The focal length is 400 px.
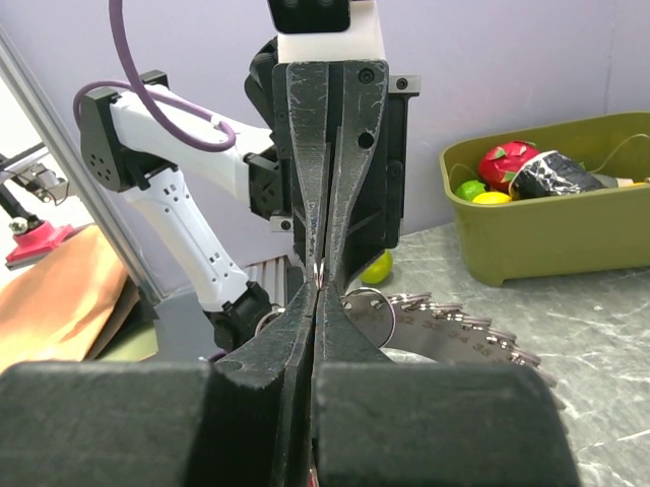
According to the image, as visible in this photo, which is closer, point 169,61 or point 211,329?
point 169,61

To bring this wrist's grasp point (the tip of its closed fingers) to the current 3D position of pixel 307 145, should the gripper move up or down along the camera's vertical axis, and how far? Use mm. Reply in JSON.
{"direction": "up", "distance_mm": 65}

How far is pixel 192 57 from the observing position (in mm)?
674

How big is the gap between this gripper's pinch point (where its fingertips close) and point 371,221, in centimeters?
8.0

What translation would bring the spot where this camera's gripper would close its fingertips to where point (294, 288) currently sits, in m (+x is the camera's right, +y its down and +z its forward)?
(-0.072, 0.076, 0.654)

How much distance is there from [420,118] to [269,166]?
0.527 m

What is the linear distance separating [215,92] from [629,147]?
0.757 meters

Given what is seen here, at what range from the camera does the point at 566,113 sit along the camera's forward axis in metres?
0.805

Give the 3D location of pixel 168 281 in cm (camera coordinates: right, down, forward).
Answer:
(-36.1, 8.8, 87.3)

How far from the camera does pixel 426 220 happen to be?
887 mm

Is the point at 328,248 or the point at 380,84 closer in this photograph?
the point at 328,248

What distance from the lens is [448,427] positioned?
0.030m

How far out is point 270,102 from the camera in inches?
11.77

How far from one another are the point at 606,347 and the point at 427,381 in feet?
2.015

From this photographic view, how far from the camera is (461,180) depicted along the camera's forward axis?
79.1 centimetres

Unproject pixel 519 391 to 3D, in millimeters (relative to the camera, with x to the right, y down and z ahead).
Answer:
(15, 12, 32)

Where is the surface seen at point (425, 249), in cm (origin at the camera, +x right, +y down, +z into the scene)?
(18.6, 1.5, 80.4)

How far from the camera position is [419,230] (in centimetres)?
90.0

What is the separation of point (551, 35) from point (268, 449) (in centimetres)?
89.2

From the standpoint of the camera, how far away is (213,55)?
26.64 inches

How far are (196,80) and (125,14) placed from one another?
0.139 meters

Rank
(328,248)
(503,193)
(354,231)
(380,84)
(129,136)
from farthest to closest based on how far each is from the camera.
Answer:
(503,193)
(129,136)
(354,231)
(380,84)
(328,248)

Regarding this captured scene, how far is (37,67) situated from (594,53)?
0.998 meters

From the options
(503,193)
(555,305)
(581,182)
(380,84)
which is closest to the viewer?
(380,84)

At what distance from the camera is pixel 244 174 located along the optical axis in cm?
35.4

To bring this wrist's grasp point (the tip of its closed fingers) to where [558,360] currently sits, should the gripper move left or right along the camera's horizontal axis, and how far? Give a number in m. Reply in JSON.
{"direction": "right", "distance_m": 0.302}

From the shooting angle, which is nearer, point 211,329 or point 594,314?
point 594,314
